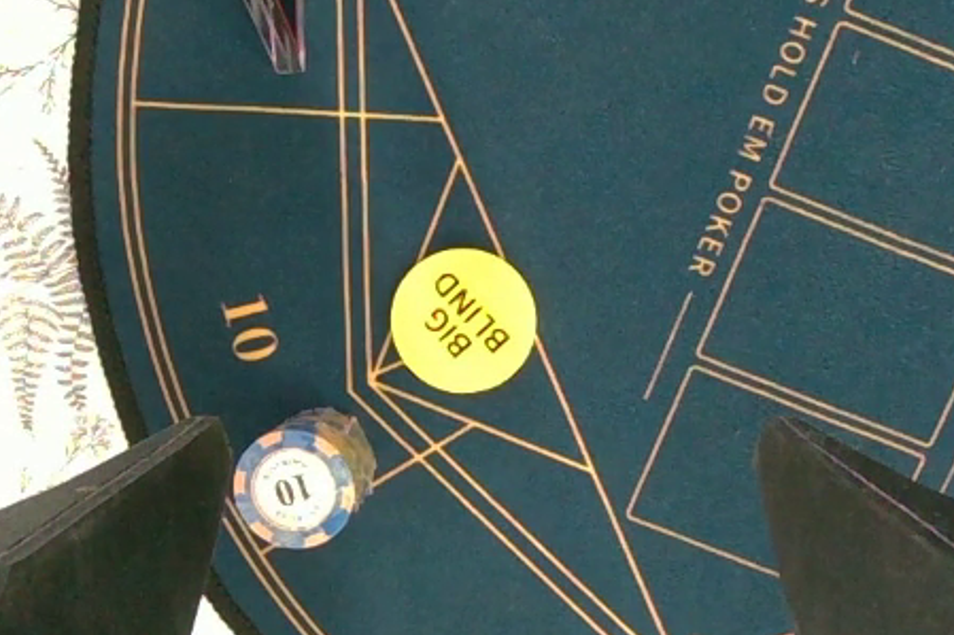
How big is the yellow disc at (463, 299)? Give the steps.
Physical size ≈ 4.9 cm
Endpoints: (463, 249), (463, 391)
Apparent size = 391 − 249 = 142 px
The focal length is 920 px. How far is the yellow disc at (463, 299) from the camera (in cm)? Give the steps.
Distance = focal length × physical size / apparent size = 920 × 4.9 / 142 = 31.7 cm
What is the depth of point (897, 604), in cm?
9.8
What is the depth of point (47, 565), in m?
0.090
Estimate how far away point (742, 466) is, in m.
0.323
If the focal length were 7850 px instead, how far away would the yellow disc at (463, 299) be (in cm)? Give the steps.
Distance = focal length × physical size / apparent size = 7850 × 4.9 / 142 = 270.9 cm
